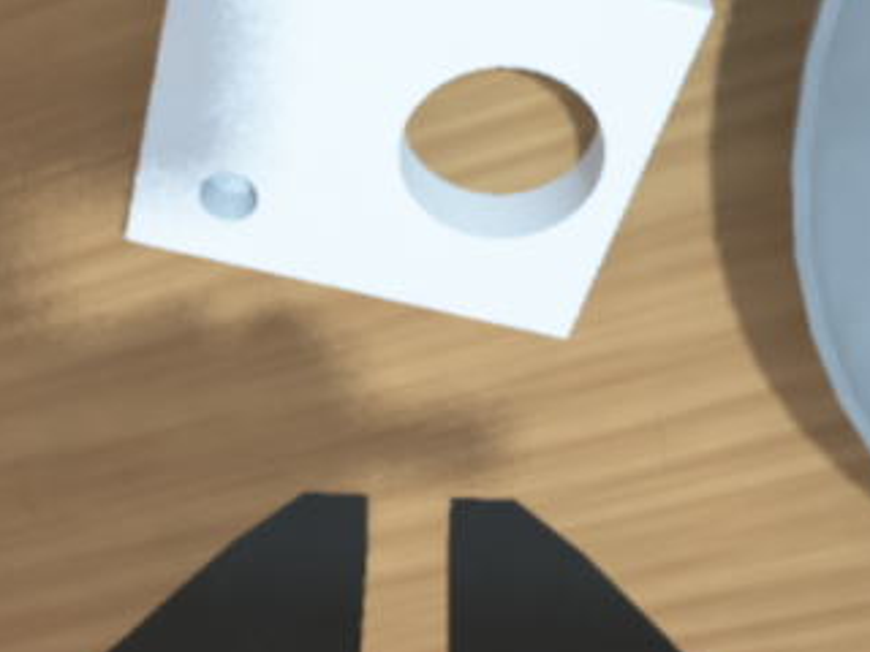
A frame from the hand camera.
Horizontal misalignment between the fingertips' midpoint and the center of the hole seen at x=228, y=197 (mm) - 52 millimetres
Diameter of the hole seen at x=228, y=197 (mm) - 10 millimetres
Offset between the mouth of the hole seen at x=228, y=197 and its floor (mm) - 9 millimetres
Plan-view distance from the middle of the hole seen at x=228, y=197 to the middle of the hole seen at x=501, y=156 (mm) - 47 millimetres
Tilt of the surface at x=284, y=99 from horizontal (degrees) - 0 deg
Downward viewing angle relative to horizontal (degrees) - 50 deg
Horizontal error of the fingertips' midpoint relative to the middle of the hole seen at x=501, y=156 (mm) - 33 millimetres
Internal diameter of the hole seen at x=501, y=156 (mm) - 34 millimetres
